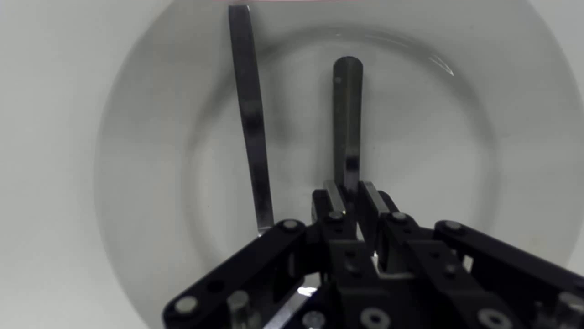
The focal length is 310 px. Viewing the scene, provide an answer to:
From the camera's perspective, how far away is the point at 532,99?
170 mm

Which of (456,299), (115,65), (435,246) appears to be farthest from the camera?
(115,65)

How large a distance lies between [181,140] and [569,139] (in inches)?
8.32

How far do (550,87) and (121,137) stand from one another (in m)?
0.23

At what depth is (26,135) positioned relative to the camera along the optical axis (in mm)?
179

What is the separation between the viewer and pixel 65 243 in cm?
18.9

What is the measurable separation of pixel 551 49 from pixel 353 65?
0.10 metres

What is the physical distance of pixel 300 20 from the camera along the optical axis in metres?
0.17

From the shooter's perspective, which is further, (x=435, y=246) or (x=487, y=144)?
(x=487, y=144)

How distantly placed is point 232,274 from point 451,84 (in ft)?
0.52

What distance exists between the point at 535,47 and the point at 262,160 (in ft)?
0.51

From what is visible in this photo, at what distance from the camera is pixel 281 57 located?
0.570 ft

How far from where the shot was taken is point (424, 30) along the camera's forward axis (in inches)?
6.71

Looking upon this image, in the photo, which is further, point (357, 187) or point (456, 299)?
point (357, 187)

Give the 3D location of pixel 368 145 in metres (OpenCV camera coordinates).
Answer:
(0.048, -0.011, 0.182)

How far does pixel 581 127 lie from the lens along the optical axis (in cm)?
16.6

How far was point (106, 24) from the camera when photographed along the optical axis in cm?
17.2

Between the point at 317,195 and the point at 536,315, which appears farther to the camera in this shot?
the point at 317,195

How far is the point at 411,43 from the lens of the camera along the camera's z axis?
0.17 meters

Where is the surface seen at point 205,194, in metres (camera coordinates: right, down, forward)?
(-0.048, 0.018, 0.182)

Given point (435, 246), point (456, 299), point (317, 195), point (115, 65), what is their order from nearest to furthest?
point (456, 299) < point (435, 246) < point (317, 195) < point (115, 65)

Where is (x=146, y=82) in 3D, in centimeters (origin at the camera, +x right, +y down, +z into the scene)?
(-7.4, -4.3, 16.4)

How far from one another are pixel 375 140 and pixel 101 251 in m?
0.18
